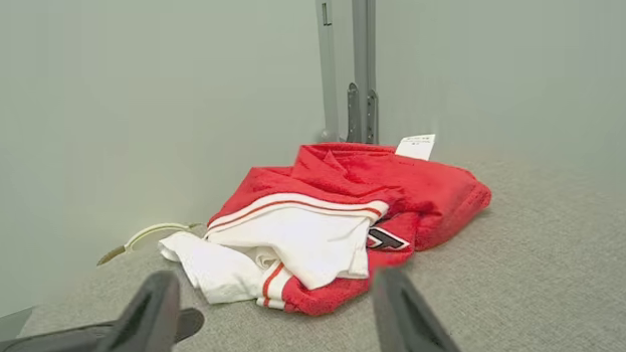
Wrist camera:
Going straight from the garment near column 276, row 281 to the surface at column 615, row 345 covers seven inches.
From where the picture was taken, the surface at column 544, row 229 is about fourteen inches away.
The camera sees the garment near column 276, row 281 at a depth of twelve inches.
The surface at column 453, row 57 appears at a camera distance of thirty-eight inches.
In the depth comparison of the surface at column 442, row 248 and the surface at column 162, row 159, the closer one is the surface at column 442, row 248.
The camera sees the surface at column 615, row 345 at a depth of ten inches.
The straight-line distance between the surface at column 453, row 57 and the surface at column 442, row 248 is twenty-seven inches.
